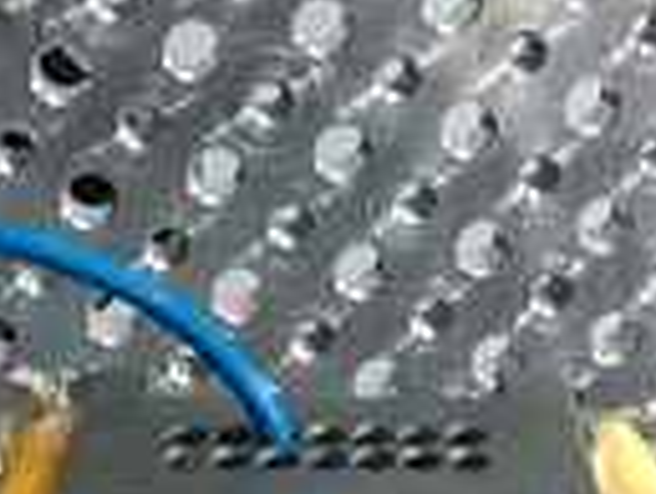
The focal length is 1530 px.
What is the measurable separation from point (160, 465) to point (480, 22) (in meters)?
0.140

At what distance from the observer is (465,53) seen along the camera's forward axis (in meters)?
0.242

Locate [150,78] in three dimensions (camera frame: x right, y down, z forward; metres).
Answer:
(-0.027, -0.026, 0.235)

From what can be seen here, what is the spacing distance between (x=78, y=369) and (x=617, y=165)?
0.094m

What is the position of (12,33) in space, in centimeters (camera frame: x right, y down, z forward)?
(-4.8, -3.2, 23.2)

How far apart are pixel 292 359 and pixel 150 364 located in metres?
0.024

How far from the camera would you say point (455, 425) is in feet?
0.396

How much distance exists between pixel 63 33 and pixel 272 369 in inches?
2.57

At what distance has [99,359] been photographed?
0.249m

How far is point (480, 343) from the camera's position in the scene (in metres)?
0.257

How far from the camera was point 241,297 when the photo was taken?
25.0 centimetres

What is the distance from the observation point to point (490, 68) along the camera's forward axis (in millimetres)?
243

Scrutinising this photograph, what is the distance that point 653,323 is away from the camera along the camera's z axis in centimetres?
25.9

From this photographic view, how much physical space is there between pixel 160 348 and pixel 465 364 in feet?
0.168

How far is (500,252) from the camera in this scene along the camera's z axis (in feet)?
0.829

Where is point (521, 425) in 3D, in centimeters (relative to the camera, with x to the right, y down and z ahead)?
(1.5, 1.4, 12.1)

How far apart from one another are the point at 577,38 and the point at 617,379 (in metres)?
0.060

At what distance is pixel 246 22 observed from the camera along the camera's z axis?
23.5 cm
